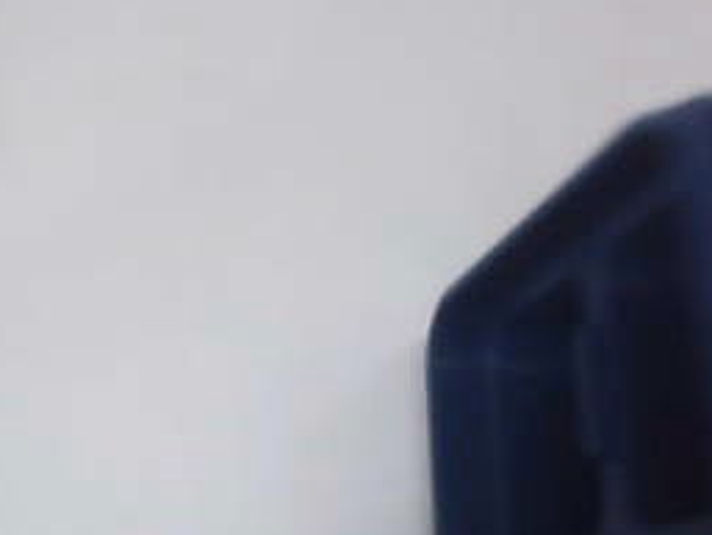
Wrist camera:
If I'm looking through this camera, how far away is the spot at (635, 112)? Answer in cm. No need to be exact.
=> The spot at (635, 112) lies at roughly 18 cm from the camera.
If I'm looking through this camera, how far away is the spot at (336, 453)? Answer in cm. No need to be exact.
=> The spot at (336, 453) lies at roughly 17 cm from the camera.
If I'm looking through this camera, how far away is the spot at (513, 192)? Answer in cm. No need to be exact.
=> The spot at (513, 192) lies at roughly 18 cm from the camera.
